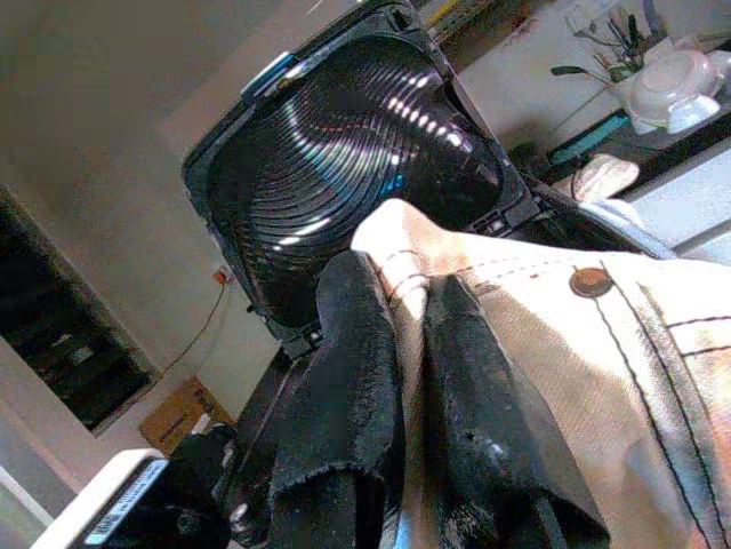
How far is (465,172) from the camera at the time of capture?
596 mm

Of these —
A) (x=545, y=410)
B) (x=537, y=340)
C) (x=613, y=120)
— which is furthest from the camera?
(x=613, y=120)

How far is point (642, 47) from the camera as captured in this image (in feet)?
3.99

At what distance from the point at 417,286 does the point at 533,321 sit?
0.088ft

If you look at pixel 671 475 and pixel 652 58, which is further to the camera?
pixel 652 58

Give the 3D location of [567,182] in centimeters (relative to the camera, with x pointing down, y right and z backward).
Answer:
(-15.2, 35.3, -81.2)

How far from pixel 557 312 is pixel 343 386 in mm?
52

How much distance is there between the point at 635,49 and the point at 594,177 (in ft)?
2.45

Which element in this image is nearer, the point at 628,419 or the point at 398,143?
the point at 628,419

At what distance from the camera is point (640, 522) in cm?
7.3

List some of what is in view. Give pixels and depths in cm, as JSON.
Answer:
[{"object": "metal button", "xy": [591, 283], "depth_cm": 9.5}]

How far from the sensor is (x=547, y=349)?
91 millimetres

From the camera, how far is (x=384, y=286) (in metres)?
0.09

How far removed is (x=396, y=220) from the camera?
0.352 feet

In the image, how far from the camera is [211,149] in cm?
80.1

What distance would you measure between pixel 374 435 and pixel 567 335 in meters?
0.05

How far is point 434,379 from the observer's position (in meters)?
0.07

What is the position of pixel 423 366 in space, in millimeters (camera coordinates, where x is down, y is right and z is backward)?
(16, 9, -74)
